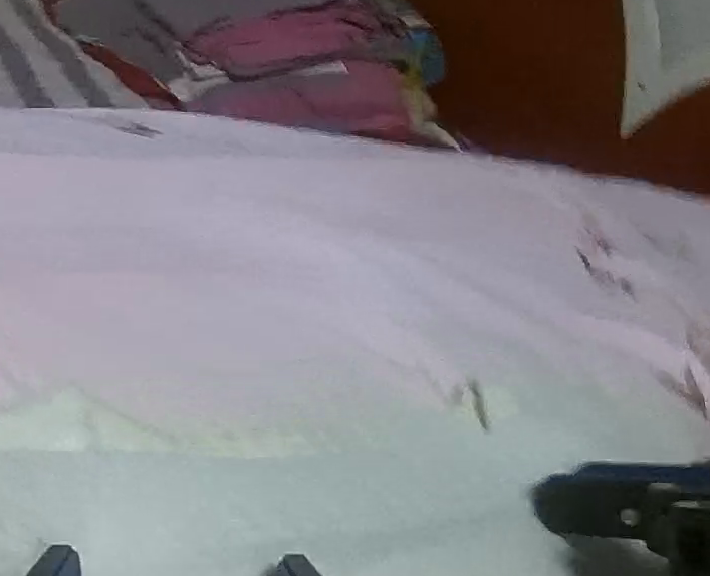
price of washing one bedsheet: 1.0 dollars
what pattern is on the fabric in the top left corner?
it has grey and white stripes.
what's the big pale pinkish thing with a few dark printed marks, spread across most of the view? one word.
sheet
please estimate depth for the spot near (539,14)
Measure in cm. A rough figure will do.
140 cm
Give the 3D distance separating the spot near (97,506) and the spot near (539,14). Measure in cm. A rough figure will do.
144 cm
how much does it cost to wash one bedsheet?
1.0 dollars
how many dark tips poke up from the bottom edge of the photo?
two
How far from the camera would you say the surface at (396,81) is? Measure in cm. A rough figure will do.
141 cm
